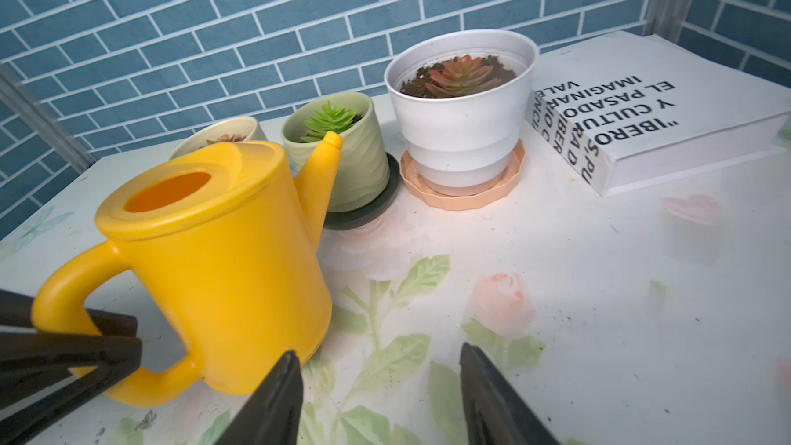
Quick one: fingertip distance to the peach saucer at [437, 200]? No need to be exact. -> Approximately 23 cm.
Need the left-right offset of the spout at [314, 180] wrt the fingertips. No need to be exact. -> My estimate is 4 cm left.
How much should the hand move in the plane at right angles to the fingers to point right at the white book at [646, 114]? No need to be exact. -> The offset is 26 cm right and 2 cm up.
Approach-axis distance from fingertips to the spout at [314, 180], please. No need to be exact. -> It's 12 cm.
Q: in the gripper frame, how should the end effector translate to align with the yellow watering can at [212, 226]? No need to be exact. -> Move 7 cm left and 2 cm up.
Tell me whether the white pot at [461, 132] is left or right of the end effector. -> Right!
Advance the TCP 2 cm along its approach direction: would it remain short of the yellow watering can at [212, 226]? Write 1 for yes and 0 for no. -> 1
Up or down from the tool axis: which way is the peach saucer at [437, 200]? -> In the gripper frame, the vertical direction toward the peach saucer at [437, 200] is down.
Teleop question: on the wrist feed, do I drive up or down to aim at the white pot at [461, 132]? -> Up, in its own frame.
